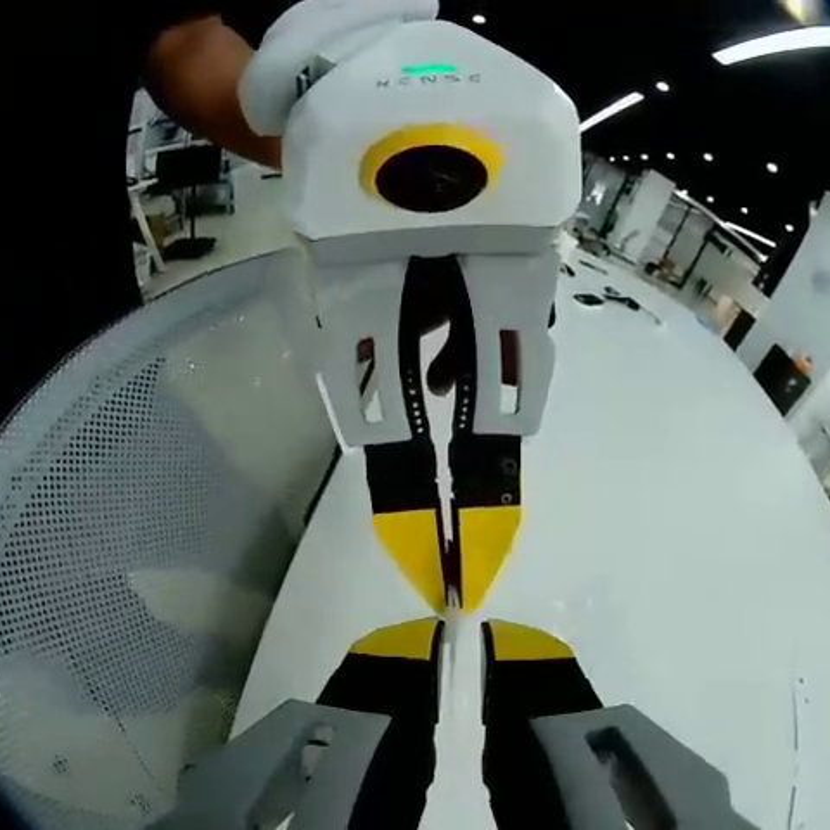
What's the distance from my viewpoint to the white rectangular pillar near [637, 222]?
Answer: Around 4575 millimetres.
